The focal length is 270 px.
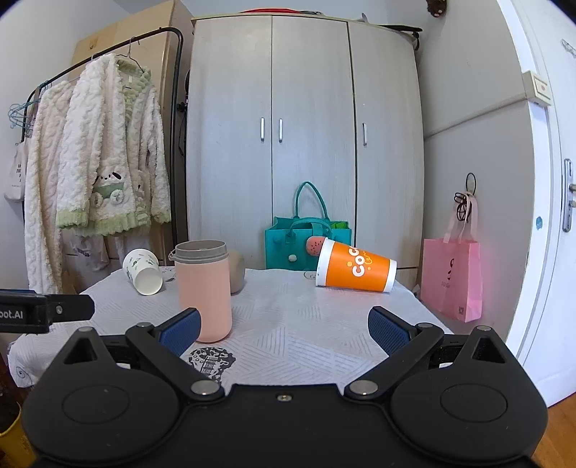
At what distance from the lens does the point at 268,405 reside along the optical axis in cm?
5.1

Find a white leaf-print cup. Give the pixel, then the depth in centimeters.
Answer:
[143,276], 40.2 centimeters

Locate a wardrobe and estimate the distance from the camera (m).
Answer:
(306, 144), 1.012 m

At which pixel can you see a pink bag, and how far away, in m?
(452, 279), 0.786 m

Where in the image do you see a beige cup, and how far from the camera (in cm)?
[237,276], 42.7 cm

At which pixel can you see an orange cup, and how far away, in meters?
[356,270], 0.437 meters

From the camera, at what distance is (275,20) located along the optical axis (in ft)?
2.825

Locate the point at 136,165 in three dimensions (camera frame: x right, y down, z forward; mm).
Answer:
(-531, -297, 807)

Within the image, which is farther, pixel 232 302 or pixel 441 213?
pixel 441 213

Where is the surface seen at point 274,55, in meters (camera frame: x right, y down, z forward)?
(-0.051, -0.813, 0.909)

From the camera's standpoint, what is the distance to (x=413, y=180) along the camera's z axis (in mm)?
1079

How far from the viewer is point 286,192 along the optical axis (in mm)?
1050

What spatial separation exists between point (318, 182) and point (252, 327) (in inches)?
32.50

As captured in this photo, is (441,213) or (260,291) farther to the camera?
(441,213)

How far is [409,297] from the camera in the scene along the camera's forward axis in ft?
1.405

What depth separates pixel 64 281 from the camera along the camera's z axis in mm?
1141

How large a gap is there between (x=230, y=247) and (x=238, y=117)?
0.533m

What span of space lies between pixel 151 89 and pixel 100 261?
875 millimetres

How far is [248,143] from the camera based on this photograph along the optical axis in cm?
99.3

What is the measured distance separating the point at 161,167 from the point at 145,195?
0.127 meters

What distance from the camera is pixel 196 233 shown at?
105.8cm

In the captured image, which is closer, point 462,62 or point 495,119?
point 495,119
